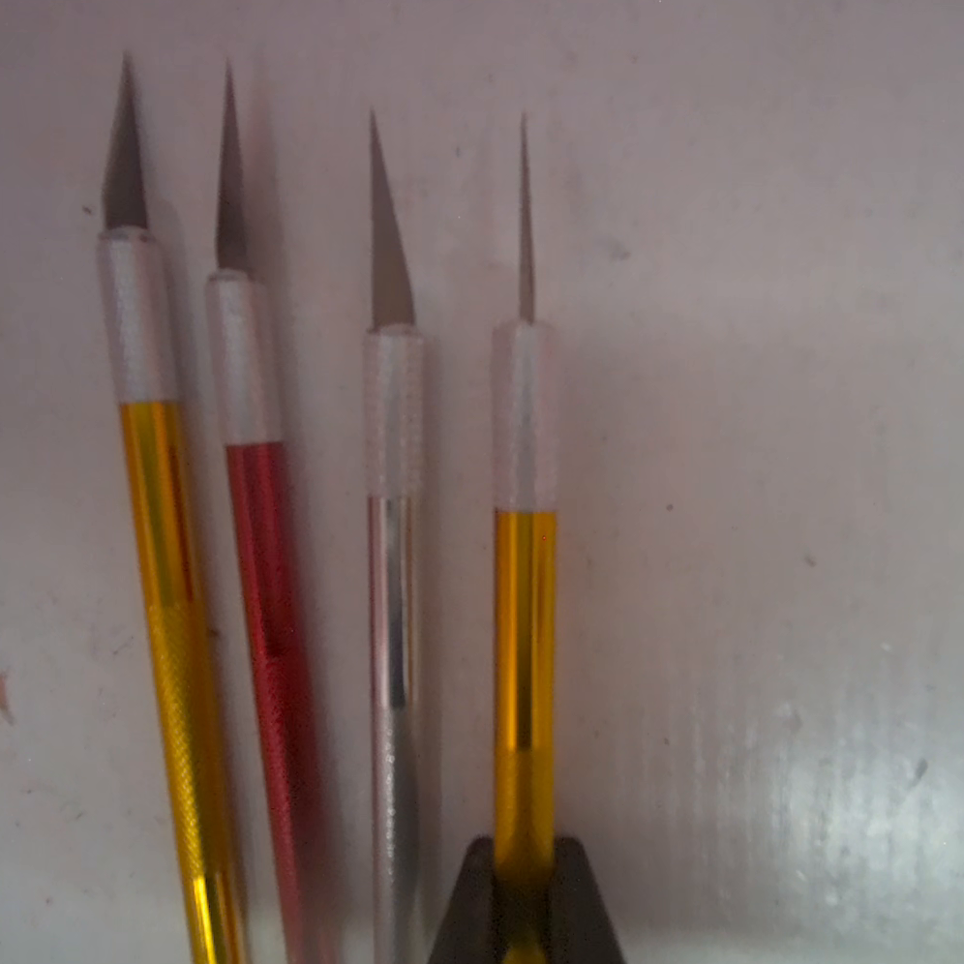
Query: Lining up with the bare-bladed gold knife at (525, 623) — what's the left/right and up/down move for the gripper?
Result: right by 0.1 centimetres / up by 3.8 centimetres
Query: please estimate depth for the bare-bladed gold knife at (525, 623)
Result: 8.4 centimetres
